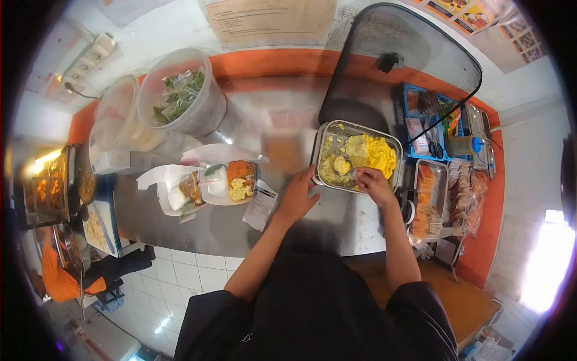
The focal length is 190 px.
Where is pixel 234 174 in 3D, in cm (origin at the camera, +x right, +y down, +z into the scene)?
(-18.1, -2.0, 55.2)

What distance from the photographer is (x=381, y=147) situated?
21.33 inches

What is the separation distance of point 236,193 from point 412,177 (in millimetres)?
649

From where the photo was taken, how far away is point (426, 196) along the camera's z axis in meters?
0.557

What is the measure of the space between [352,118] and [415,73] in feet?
1.117

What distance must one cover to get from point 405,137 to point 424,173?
0.166 meters

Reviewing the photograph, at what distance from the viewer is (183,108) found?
18.13 inches

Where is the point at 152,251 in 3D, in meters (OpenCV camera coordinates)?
(-1.365, 0.688, 1.299)

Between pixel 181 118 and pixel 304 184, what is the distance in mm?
350

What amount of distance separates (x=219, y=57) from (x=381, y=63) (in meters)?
0.506

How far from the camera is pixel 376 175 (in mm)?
468

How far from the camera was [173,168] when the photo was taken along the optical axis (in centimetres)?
57.3

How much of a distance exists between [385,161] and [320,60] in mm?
402

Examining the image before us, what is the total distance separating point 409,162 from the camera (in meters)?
0.626

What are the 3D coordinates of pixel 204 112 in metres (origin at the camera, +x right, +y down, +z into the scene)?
(-0.241, -0.184, 0.435)

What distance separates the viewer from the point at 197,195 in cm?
56.4

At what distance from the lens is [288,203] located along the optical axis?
45.2 cm

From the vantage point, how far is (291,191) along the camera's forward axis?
46.5 cm
